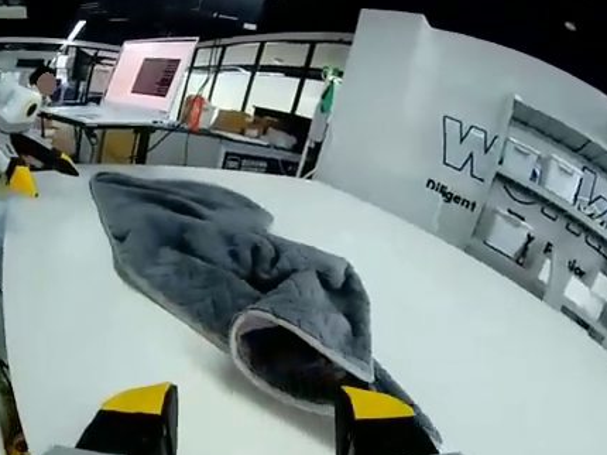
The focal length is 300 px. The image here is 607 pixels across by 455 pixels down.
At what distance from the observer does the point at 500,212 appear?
73.87 inches

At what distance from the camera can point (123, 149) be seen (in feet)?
6.817

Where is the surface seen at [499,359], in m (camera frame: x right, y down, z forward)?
(0.303, 0.186, 0.344)

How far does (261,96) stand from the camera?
4286 millimetres

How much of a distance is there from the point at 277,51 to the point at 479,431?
16.031 feet

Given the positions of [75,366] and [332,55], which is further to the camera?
[332,55]

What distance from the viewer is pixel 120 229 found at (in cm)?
32.4

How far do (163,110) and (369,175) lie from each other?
8.392 feet

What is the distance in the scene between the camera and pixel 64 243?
26.7 cm

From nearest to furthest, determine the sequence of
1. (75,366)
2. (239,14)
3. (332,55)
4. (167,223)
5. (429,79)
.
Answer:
(75,366)
(167,223)
(239,14)
(429,79)
(332,55)

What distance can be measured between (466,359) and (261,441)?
0.297 metres

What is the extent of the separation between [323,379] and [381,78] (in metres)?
3.153

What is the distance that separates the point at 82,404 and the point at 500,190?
9.984ft

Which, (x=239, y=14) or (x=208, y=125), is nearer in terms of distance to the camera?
(x=239, y=14)

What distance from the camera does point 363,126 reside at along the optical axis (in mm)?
2947

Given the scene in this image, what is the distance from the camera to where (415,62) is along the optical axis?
8.280 ft

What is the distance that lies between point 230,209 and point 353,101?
290.1 centimetres

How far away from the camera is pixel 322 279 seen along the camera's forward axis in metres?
0.341

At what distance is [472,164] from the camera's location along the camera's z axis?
2.527 meters

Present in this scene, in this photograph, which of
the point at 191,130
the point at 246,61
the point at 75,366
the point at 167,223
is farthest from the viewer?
the point at 246,61

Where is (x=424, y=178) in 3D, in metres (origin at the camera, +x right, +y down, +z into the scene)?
(1.227, -0.495, 2.809)

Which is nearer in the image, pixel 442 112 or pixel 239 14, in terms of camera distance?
pixel 239 14

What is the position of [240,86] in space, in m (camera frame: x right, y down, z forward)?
(-0.966, -2.354, 4.479)
